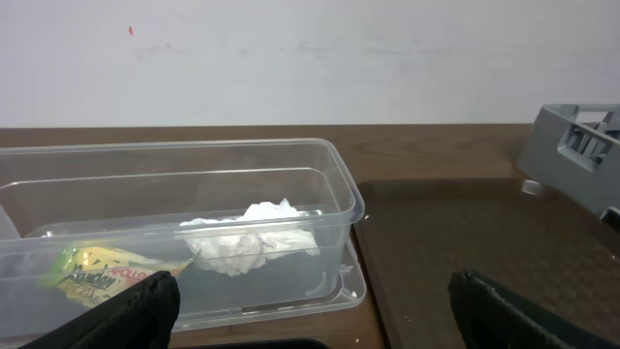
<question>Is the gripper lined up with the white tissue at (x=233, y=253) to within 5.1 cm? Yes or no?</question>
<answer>no</answer>
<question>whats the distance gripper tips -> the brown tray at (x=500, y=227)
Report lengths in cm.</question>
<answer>36.2 cm</answer>
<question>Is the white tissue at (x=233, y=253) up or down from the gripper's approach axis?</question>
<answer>down</answer>
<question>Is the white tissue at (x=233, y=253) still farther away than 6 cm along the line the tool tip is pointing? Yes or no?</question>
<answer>yes</answer>
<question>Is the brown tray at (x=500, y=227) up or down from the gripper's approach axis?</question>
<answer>down</answer>
